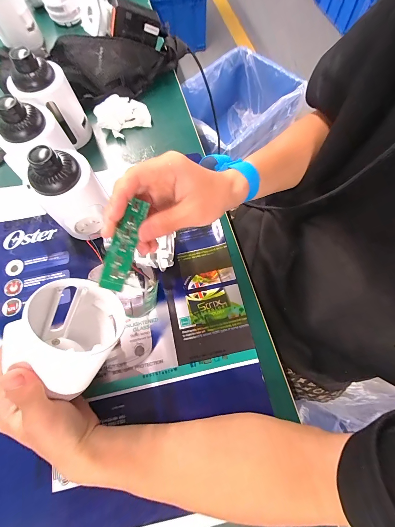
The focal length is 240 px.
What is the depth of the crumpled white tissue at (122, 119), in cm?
42.0
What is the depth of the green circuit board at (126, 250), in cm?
20.9
